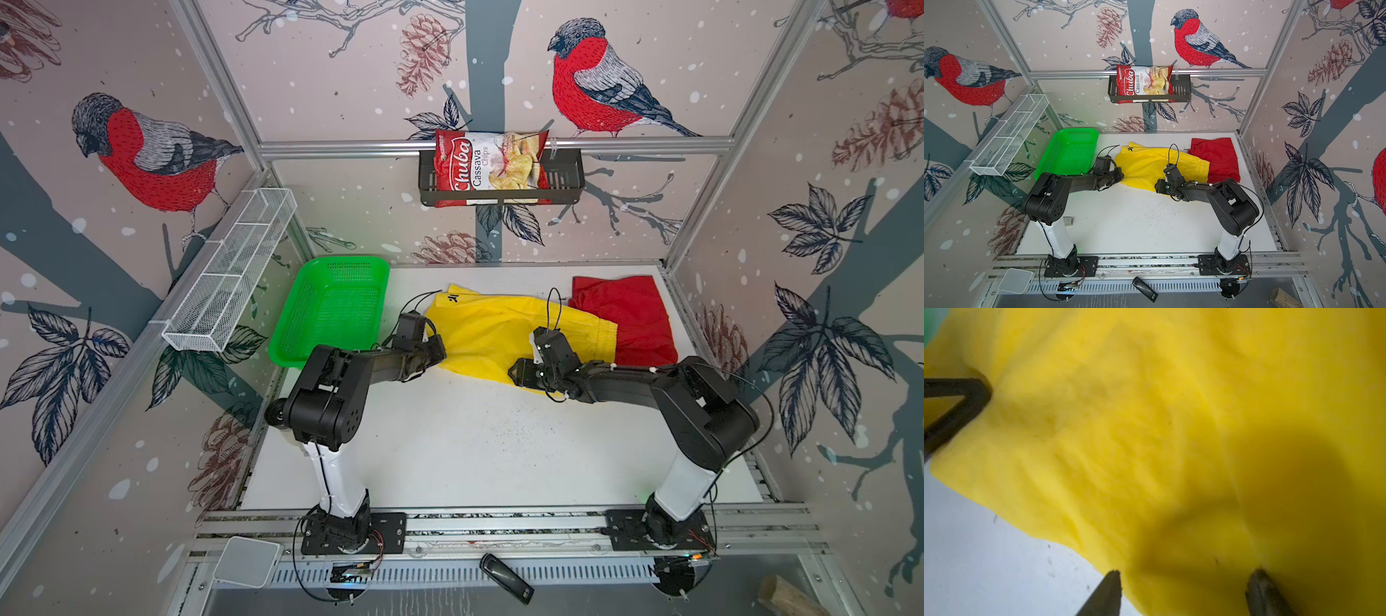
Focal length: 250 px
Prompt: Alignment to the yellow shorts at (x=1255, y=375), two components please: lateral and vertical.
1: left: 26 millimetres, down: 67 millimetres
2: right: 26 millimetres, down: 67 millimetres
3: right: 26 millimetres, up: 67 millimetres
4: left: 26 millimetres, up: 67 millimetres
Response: 3

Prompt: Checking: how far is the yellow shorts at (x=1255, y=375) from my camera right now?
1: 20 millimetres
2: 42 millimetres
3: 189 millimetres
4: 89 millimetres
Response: 4

